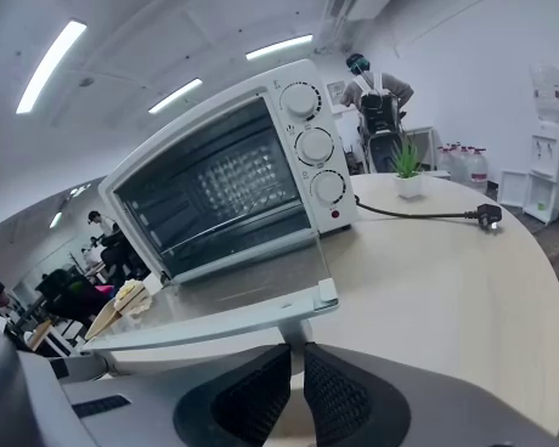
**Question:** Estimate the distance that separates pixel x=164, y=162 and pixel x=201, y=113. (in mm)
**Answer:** ~125 mm

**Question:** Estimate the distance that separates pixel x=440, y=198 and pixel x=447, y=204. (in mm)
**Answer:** ~33 mm

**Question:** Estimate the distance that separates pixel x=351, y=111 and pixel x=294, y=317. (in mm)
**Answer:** ~5139 mm

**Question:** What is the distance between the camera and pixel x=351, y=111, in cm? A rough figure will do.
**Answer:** ~403 cm

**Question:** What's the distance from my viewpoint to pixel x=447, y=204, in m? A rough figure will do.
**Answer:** ~0.26 m

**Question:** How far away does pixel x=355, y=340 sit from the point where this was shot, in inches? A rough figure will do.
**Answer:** ~5 in

